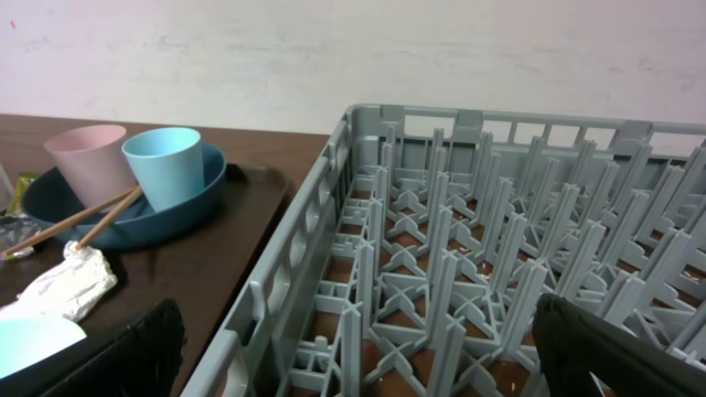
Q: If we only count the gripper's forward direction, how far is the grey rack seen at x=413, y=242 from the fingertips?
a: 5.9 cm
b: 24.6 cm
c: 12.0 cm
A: b
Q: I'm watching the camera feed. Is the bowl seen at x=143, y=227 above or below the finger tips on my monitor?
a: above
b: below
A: a
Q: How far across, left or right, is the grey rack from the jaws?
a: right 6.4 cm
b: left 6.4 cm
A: a
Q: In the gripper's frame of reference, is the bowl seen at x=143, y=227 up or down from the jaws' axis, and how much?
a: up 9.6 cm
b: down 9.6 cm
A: b
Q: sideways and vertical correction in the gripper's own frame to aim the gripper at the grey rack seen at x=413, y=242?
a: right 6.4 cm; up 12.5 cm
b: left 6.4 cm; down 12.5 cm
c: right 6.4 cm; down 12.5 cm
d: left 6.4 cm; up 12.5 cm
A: c
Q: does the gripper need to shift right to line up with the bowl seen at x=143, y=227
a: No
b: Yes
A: a
